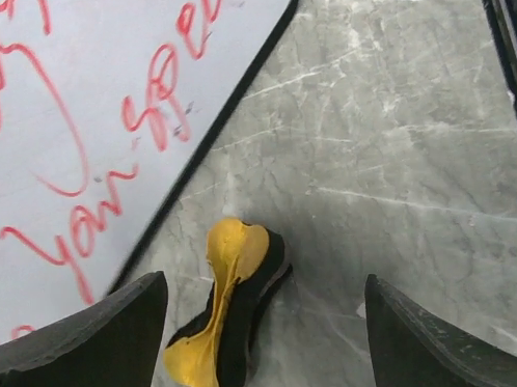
The yellow-black eraser at pixel (227, 306) is at a depth of 18 cm.
Compared with the jaws, the yellow-black eraser at pixel (227, 306) is off to the left.
